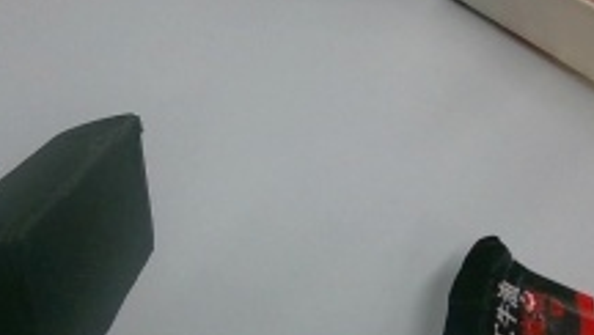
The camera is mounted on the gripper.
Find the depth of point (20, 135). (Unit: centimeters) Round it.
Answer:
30 cm
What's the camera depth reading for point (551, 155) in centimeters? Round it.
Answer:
32 cm
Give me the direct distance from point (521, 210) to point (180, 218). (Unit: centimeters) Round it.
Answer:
17 cm
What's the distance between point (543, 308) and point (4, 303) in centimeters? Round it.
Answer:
23 cm
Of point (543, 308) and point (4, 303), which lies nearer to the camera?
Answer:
Point (4, 303)
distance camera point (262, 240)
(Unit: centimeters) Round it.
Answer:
27 cm
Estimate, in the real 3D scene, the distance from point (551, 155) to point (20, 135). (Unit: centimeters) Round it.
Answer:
28 cm
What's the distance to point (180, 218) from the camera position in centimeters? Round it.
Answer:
27 cm
